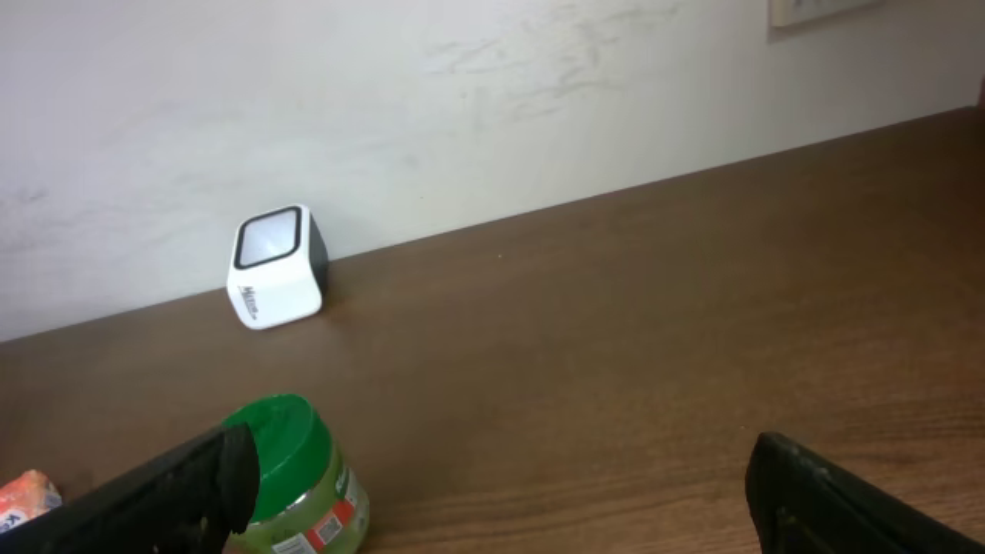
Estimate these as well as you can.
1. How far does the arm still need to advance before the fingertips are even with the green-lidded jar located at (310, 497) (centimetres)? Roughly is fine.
9 centimetres
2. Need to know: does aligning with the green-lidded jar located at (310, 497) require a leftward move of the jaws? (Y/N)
Y
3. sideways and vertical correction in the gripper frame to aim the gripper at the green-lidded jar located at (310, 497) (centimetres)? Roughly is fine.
8 centimetres left; 12 centimetres down
